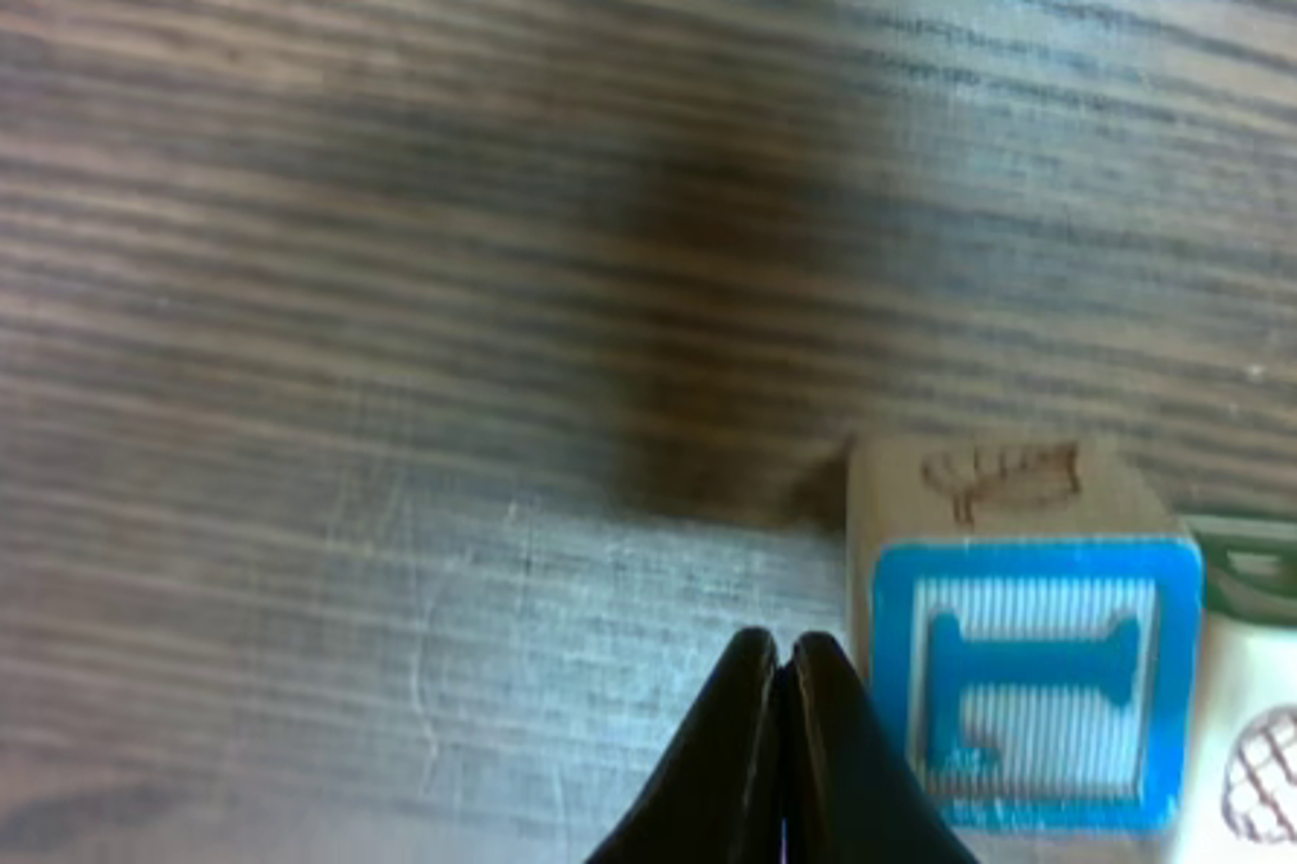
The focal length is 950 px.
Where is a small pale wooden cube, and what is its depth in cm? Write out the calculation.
Position in the image: (1025, 557)
Endpoints: (853, 631), (1196, 637)
Size in pixels = √((1196 - 853)² + (637 - 631)²) = 343 px
Real size ≈ 3.1 cm
Distance from the camera = focal length × real size / size in pixels = 950 × 3.1 / 343 = 8.6 cm
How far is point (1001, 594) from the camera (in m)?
0.09
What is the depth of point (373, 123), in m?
0.10
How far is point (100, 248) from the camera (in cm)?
10.7
